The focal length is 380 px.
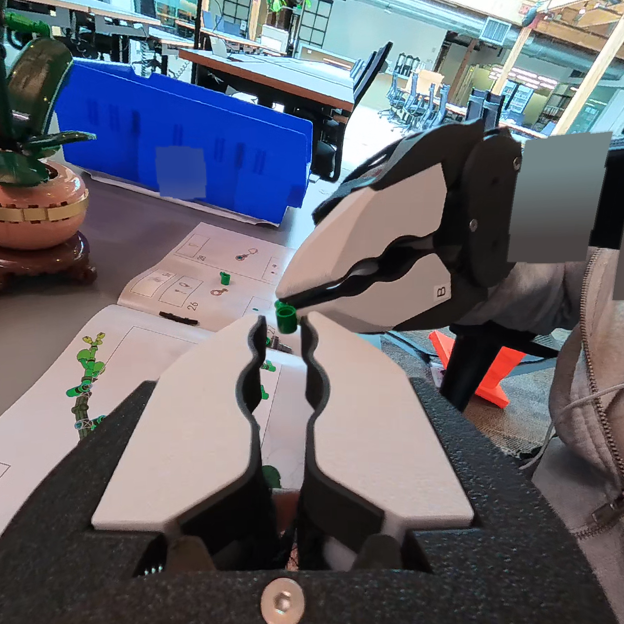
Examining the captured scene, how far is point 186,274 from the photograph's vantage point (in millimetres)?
329

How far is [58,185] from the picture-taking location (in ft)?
0.782

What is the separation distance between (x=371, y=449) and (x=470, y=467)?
0.73 inches

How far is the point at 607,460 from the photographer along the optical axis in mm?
223

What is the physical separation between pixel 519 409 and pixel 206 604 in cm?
176.1

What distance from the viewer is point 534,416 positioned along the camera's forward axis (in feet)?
5.071

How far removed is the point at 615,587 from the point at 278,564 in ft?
0.623

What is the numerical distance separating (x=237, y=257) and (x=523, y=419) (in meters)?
1.515

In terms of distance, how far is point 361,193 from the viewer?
0.154 m

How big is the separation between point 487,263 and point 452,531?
0.165 meters

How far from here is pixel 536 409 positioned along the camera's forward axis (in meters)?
1.590

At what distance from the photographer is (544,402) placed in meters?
1.647

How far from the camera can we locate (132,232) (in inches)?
14.44

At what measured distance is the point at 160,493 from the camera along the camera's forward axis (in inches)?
2.51

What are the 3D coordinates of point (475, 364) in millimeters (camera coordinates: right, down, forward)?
(204, 67, 490)

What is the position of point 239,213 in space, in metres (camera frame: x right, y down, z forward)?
(-0.092, -0.121, 0.469)

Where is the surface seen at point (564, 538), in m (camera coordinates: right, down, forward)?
(0.040, 0.037, 0.061)

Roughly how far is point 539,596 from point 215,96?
653 mm
